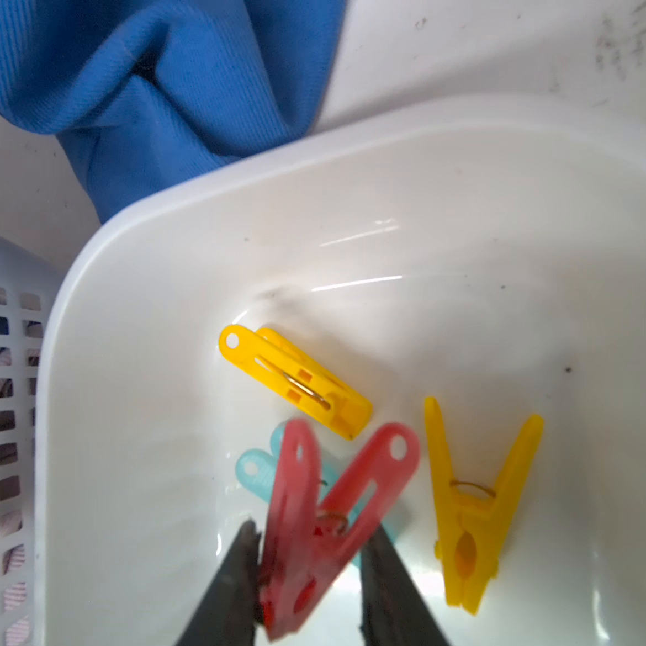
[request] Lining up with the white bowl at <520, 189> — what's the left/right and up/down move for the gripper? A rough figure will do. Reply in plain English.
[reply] Depth aside, aligning with the white bowl at <520, 189> needs a move of 4 cm right and 8 cm up.
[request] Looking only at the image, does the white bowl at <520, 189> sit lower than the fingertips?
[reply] No.
